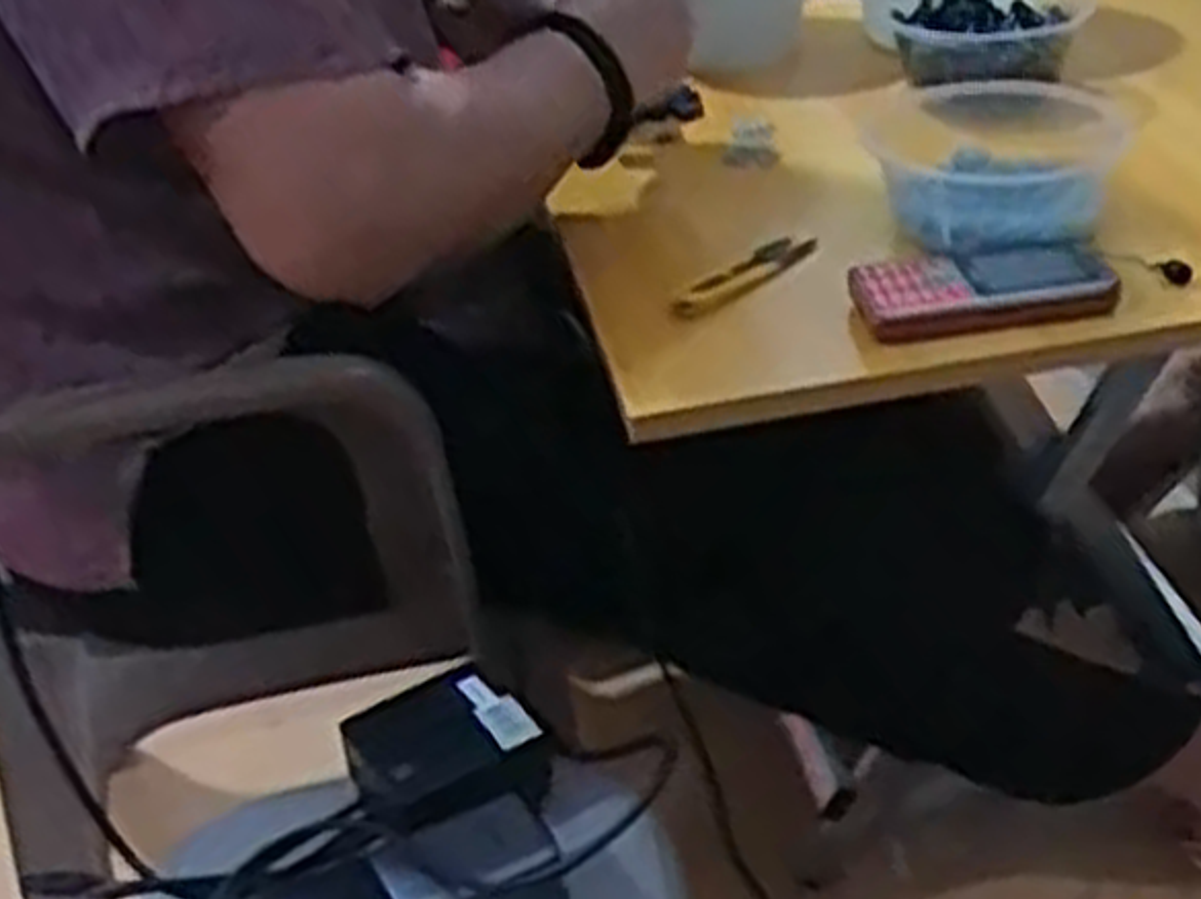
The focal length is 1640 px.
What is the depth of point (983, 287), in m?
0.800
